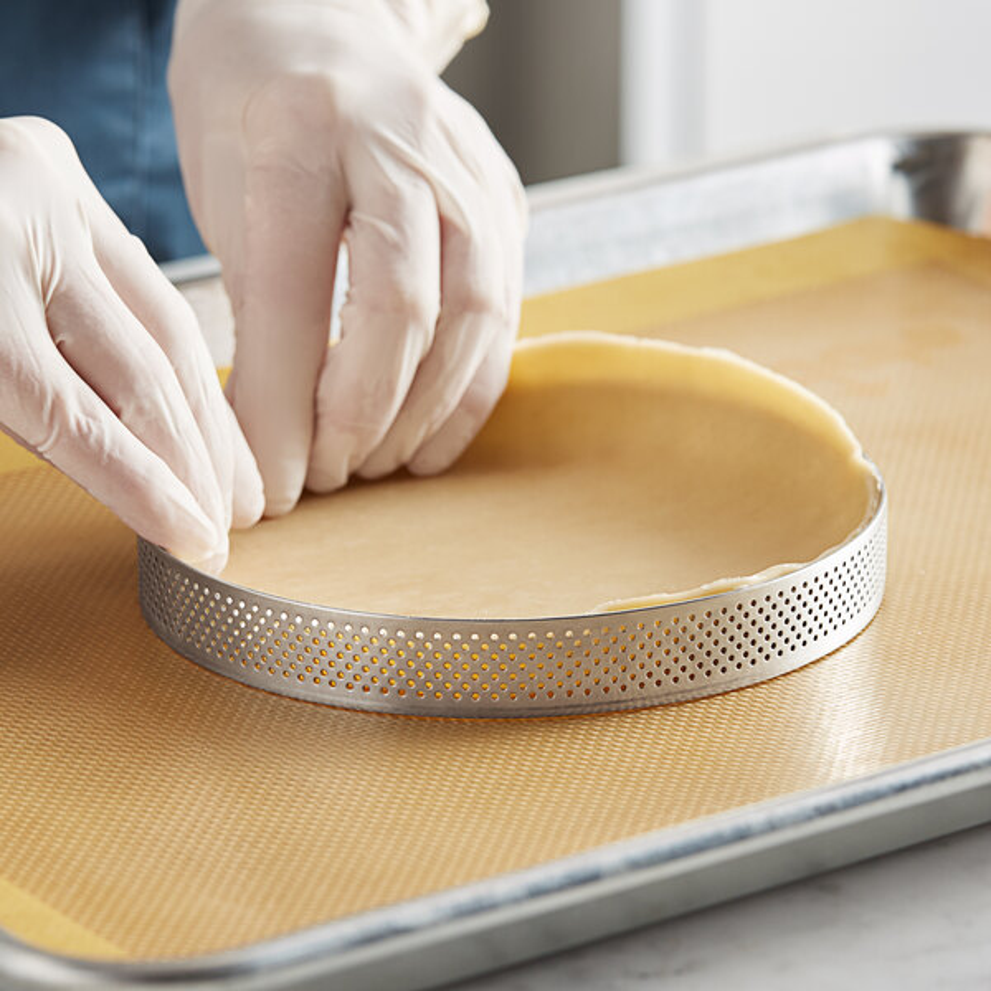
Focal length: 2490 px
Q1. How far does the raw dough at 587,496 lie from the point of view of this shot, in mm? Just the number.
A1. 580

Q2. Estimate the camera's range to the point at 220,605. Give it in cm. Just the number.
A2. 50.6

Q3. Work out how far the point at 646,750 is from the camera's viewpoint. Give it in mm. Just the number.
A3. 482

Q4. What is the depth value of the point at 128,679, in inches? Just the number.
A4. 20.2

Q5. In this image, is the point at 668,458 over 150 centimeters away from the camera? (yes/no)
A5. No

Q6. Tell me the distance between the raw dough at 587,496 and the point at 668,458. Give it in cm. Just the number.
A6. 2.4

